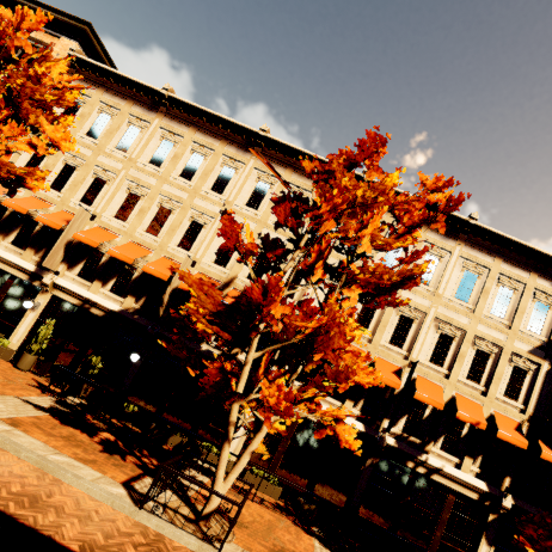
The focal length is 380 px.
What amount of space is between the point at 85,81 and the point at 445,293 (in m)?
19.6

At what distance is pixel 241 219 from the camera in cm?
1741

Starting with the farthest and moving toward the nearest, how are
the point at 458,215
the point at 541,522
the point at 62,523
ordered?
1. the point at 458,215
2. the point at 541,522
3. the point at 62,523

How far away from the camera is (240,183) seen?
58.7ft

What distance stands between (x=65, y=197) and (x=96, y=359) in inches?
303

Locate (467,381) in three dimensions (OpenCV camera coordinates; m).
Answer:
(7.77, 4.26, 14.48)

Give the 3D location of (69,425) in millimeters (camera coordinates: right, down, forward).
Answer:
(-6072, 4492, 11603)

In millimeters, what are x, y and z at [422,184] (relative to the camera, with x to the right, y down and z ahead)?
(3956, -2428, 10184)

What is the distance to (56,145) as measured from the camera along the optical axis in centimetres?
1316

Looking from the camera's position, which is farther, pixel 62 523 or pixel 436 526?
pixel 436 526

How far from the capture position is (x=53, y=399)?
13.4 metres

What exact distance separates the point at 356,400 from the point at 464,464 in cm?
468

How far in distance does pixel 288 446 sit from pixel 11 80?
47.4ft

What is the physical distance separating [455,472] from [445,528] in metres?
2.10

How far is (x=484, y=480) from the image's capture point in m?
13.4

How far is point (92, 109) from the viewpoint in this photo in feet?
64.8

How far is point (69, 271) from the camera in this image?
57.1 ft

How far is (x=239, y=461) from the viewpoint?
30.4 ft

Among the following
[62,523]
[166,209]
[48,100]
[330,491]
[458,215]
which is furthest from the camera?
[166,209]

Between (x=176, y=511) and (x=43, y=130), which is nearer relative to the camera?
(x=176, y=511)

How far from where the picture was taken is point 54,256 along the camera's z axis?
1668cm

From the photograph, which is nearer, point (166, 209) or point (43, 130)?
point (43, 130)

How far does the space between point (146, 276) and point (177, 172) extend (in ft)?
16.8
